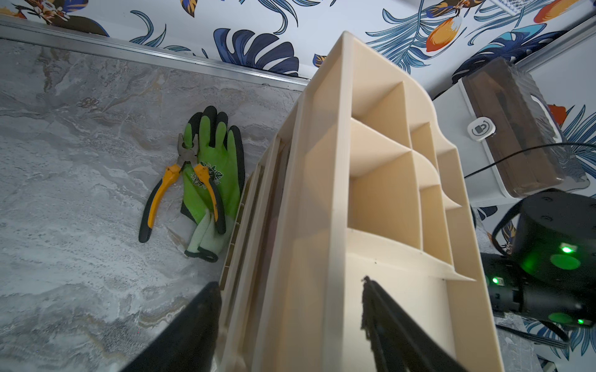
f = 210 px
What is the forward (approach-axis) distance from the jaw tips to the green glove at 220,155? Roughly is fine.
0.26 m.
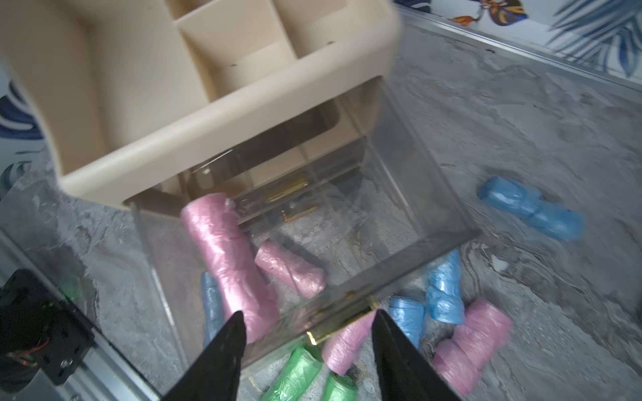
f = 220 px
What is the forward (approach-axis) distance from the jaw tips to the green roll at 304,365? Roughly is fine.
0.10 m.
